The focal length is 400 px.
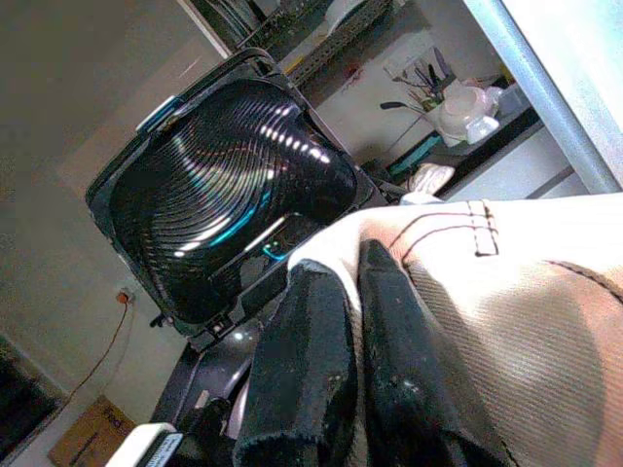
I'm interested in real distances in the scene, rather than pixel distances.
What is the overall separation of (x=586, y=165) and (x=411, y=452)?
1.224ft

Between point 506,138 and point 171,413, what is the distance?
3.536 ft

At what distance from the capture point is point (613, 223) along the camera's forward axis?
101 millimetres

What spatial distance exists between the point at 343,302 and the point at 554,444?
0.052 metres

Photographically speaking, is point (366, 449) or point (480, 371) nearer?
point (366, 449)

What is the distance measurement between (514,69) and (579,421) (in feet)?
1.053

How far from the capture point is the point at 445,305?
9.5 cm

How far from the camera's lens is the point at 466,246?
103mm

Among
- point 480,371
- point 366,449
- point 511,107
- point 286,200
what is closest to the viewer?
point 366,449

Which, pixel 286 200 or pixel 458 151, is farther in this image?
pixel 458 151

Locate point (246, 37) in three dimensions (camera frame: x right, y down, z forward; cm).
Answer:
(-23.4, -69.8, 143.2)

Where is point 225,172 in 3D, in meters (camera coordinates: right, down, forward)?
(-0.157, -0.103, 0.725)

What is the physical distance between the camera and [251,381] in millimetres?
63

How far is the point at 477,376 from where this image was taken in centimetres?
8.4

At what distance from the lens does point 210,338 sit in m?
0.752

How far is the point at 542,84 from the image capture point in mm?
318

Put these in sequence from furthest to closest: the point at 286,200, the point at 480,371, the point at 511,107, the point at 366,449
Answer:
1. the point at 511,107
2. the point at 286,200
3. the point at 480,371
4. the point at 366,449

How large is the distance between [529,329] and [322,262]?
0.160ft

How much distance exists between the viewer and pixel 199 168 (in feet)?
2.401

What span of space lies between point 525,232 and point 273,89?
0.700 m

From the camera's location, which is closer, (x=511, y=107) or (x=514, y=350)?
(x=514, y=350)

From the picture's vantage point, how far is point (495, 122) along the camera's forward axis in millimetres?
1191

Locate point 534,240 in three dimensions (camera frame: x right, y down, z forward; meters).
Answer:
(0.059, 0.003, 0.104)
